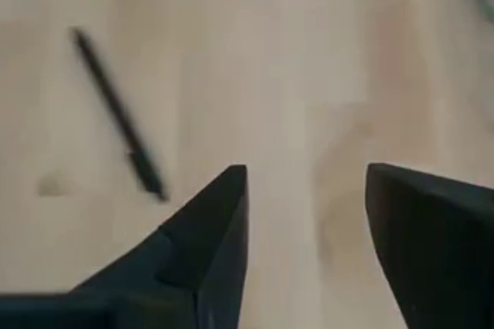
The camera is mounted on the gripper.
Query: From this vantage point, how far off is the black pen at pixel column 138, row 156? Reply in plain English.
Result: Maybe 33.7 centimeters.
